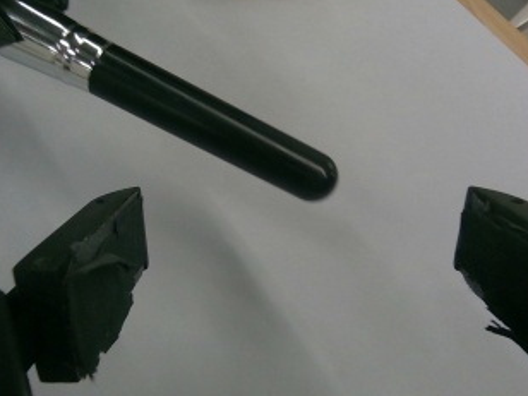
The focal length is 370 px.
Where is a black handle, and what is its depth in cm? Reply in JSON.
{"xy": [127, 81], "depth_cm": 10.3}
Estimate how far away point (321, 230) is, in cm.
18.1
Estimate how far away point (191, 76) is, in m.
0.203
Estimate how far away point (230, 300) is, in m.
0.153
